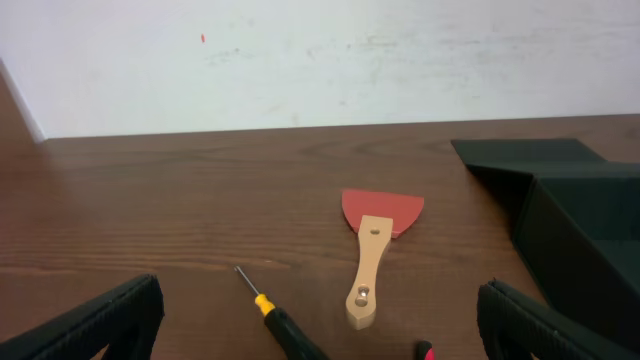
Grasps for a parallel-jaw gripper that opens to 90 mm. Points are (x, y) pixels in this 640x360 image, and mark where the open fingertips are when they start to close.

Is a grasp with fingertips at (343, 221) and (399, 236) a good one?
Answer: No

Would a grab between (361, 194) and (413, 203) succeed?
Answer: No

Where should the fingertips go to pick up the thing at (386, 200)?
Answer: [[345, 243], [399, 256]]

